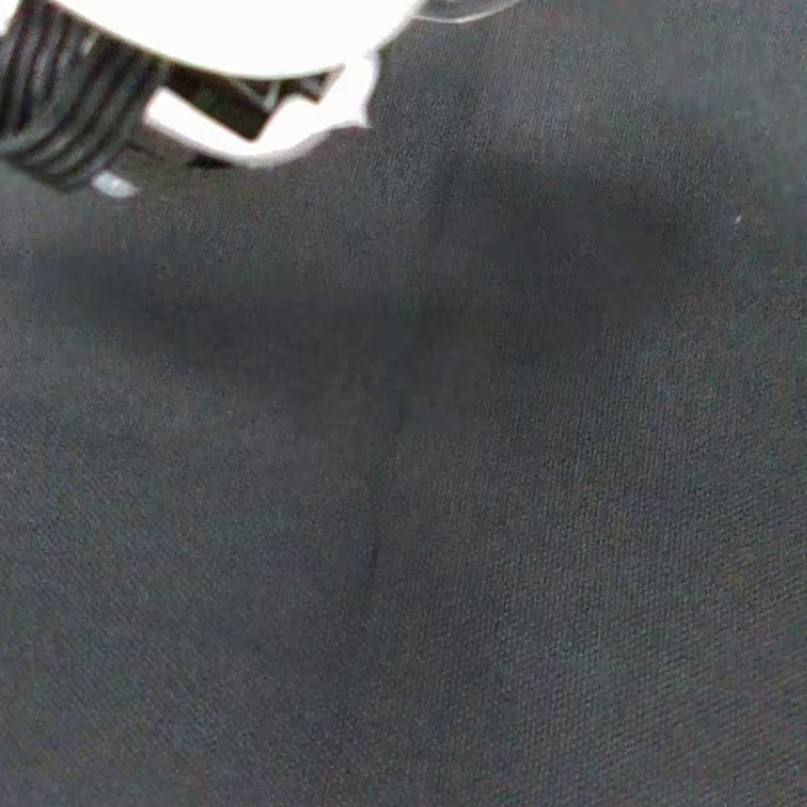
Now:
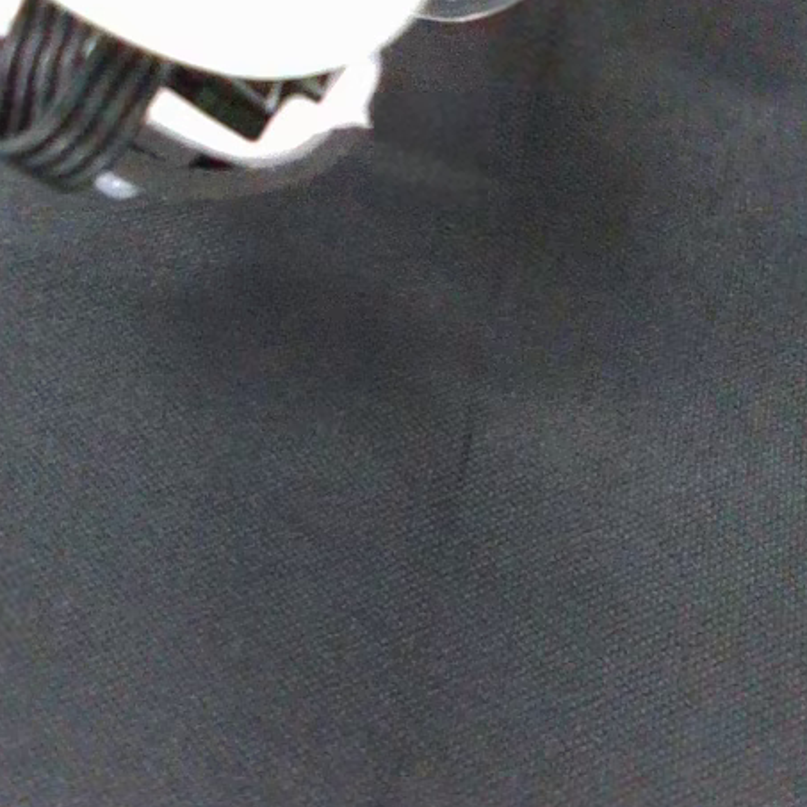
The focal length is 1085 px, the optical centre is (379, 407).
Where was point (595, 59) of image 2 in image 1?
[485, 202]
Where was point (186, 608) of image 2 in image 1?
[133, 711]
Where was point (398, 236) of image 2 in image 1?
[314, 368]
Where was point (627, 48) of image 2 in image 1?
[513, 192]
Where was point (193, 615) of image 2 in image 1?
[139, 717]
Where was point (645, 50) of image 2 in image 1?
[528, 193]
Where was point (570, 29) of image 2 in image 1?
[463, 175]
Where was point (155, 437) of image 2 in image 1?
[104, 558]
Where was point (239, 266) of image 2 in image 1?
[176, 400]
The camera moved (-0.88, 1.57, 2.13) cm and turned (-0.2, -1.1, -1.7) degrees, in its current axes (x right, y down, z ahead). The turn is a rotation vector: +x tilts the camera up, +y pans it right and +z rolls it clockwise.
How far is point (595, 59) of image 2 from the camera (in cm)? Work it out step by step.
In image 1: (485, 202)
Lens distortion: small
With the camera's turn undone = (485, 202) rotated by (0.2, 1.1, 1.7) degrees = (512, 201)
Parallax in y = 201 - 59 = 142 px
Pixels from centre = 201 - 407 = -206 px
Depth = (focal length * move down - pixels from centre * move ahead) / parallax = (1085 * 1.57 - (-206) * 2.13) / 142 = (1703.45 - (-438.78)) / 142 = 2142.23 / 142 = 15.1 cm
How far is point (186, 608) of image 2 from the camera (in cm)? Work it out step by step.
In image 1: (133, 711)
Lens distortion: small
With the camera's turn undone = (133, 711) rotated by (0.2, 1.1, 1.7) degrees = (146, 699)
Parallax in y = 699 - 608 = 91 px
Pixels from centre = 699 - 407 = 292 px
Depth = (focal length * move down - pixels from centre * move ahead) / parallax = (1085 * 1.57 - 292 * 2.13) / 91 = (1703.45 - 621.96) / 91 = 1081.49 / 91 = 11.9 cm
